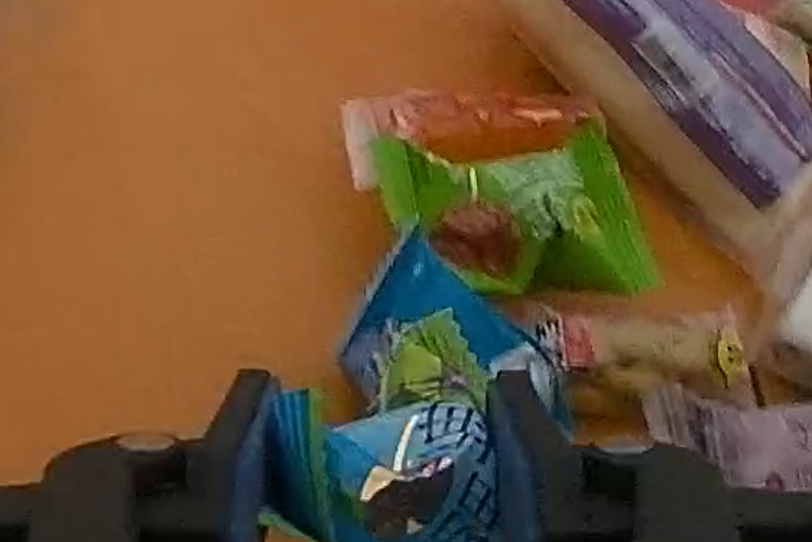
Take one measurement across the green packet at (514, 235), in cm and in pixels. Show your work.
Actual size ≈ 3.0 cm
Edges: (511, 157), (518, 294)
Size in pixels = sqrt((518 - 511)^2 + (294 - 157)^2) = 137 px
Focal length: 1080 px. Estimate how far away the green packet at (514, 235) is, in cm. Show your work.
Distance = focal length * actual size / size in pixels = 1080 * 3.0 / 137 = 23.6 cm
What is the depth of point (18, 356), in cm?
20.8
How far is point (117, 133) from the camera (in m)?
0.26
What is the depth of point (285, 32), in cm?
30.5
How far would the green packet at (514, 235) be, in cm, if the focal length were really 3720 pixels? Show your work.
Distance = focal length * actual size / size in pixels = 3720 * 3.0 / 137 = 81.5 cm
